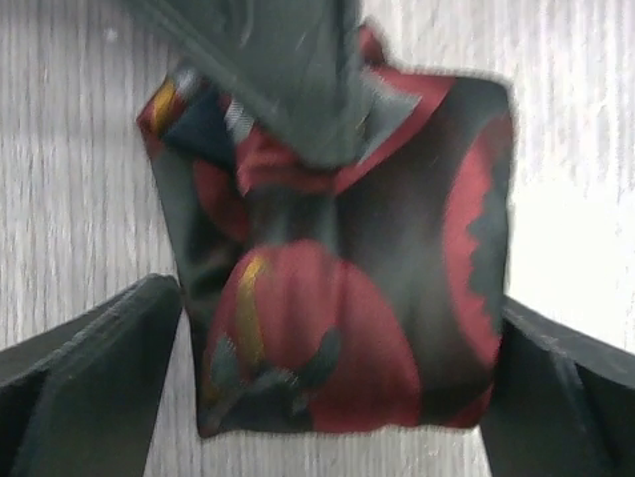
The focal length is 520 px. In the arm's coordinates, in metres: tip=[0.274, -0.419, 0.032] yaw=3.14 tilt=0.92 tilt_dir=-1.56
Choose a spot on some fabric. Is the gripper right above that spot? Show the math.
Fabric: pixel (344, 289)
Spot straight below the gripper: (317, 290)
Gap right in the image: about 0.006 m
Gap up in the image: about 0.003 m
Image right, in the arm's axes = (cos(yaw), sin(yaw)) = (cos(3.14), sin(3.14)) = (-1.000, 0.002)
Image up, in the arm's axes = (-sin(yaw), cos(yaw)) = (-0.002, -1.000)
Move = gap right * image right + gap up * image up = 0.006 * (-1.000, 0.002) + 0.003 * (-0.002, -1.000) = (-0.006, -0.003) m
New position = tip + move = (0.274, -0.419) + (-0.006, -0.003) = (0.268, -0.422) m
Length of the move = sqrt((-0.006)^2 + (-0.003)^2) = 0.007 m
Lined up (within 0.02 m)? 0.007 < 0.02, so yes
